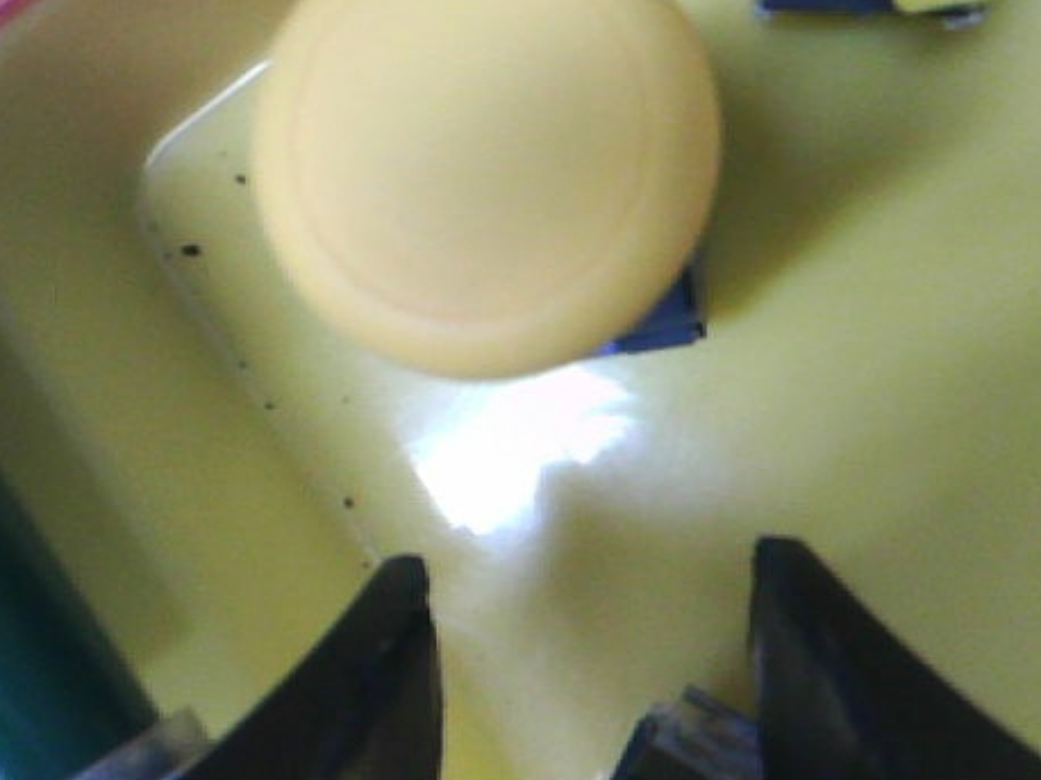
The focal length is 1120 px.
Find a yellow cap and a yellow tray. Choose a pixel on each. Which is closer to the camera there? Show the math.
Yellow cap: pixel (487, 137), depth ≈ 8.8 cm
Yellow tray: pixel (1008, 360), depth ≈ 15.6 cm
Comparison: 8.8 < 15.6
Answer: yellow cap
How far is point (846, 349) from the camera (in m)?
0.159
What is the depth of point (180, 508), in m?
0.145
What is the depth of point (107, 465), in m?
0.140
